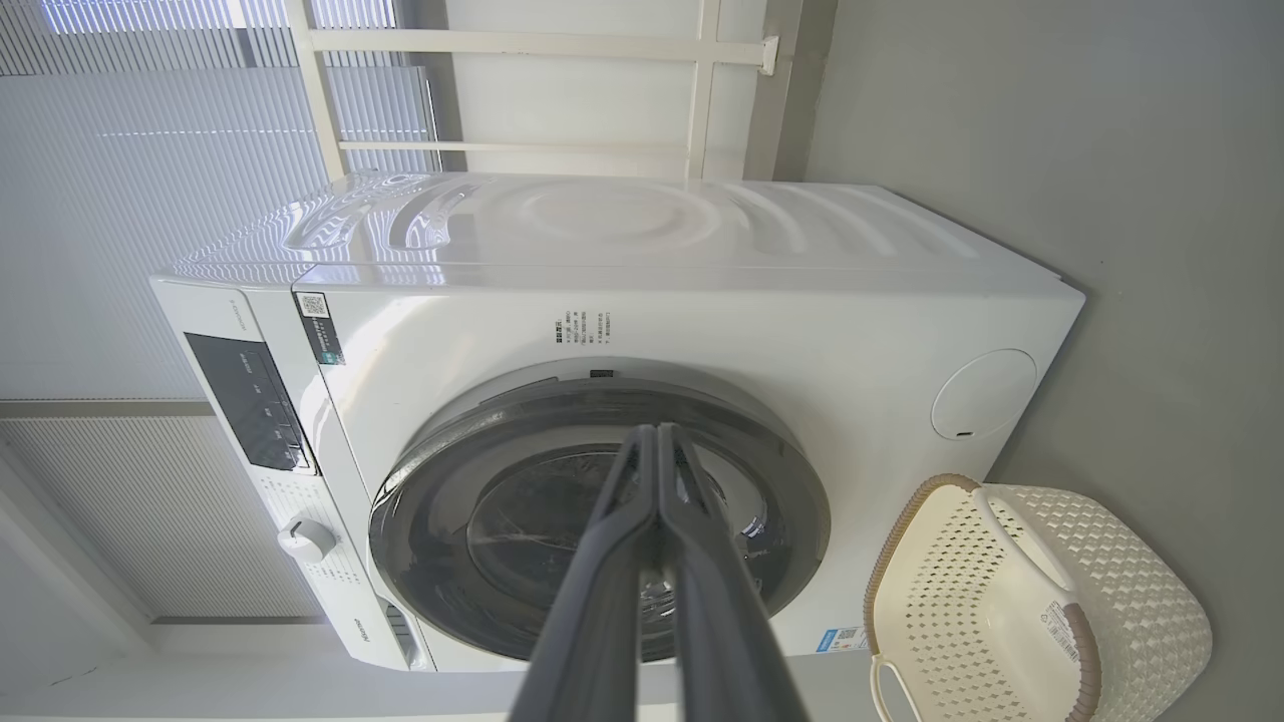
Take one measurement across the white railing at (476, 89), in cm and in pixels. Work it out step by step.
True size ≈ 73.9 cm
Opposite edges: (305, 89), (711, 89)
Size in the image = 711 − 305 = 406 px
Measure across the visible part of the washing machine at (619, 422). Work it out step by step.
True size ≈ 74.8 cm
Opposite edges: (221, 422), (1016, 422)
Size in the image = 1016 − 221 = 795 px
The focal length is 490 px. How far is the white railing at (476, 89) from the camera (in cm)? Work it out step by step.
Distance = focal length × true size ÷ size in the image = 490 × 73.9 ÷ 406 = 89.2 cm
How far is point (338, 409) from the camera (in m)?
0.410
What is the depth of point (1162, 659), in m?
0.283
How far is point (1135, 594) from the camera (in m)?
0.299
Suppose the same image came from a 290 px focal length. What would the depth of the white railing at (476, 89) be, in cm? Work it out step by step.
Distance = focal length × true size ÷ size in the image = 290 × 73.9 ÷ 406 = 52.8 cm
